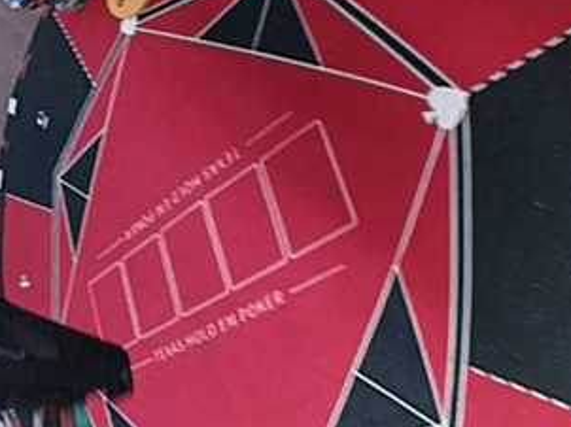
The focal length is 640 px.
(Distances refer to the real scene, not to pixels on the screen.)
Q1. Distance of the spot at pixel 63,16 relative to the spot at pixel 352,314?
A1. 292 millimetres.

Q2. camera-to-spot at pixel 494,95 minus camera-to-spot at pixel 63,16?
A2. -196 millimetres.

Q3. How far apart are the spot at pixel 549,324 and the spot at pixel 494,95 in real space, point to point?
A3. 75 millimetres.

